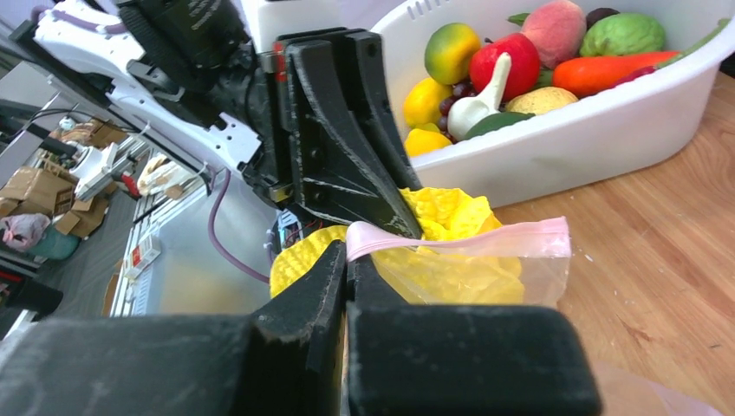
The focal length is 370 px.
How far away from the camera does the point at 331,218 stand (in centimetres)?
23.1

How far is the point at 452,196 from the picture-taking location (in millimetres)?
202

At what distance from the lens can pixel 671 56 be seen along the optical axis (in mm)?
307

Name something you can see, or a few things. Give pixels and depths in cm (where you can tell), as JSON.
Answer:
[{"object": "white slotted basket", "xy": [555, 147], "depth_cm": 31.1}, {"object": "tomato", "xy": [517, 61], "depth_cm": 40.4}, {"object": "cabbage", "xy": [451, 212], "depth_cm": 20.1}, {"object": "pink zipper", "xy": [469, 243]}]

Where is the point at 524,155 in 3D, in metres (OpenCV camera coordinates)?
(0.140, -0.044, 0.322)

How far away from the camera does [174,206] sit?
0.877 m

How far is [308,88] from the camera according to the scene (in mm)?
187

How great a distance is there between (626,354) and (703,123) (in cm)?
24.0

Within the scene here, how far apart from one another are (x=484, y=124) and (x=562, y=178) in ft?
0.310

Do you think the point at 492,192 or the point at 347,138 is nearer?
the point at 347,138

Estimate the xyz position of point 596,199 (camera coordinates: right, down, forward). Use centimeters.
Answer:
(23.7, -0.6, 37.5)

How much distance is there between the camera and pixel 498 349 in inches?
1.25

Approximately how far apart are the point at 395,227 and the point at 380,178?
0.029 metres

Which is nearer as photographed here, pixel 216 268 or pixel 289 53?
pixel 289 53

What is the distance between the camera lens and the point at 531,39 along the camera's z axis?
1.403 feet

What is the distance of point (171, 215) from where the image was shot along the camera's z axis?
2.822 ft

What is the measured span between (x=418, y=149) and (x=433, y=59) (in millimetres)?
137

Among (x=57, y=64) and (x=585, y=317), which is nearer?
(x=585, y=317)
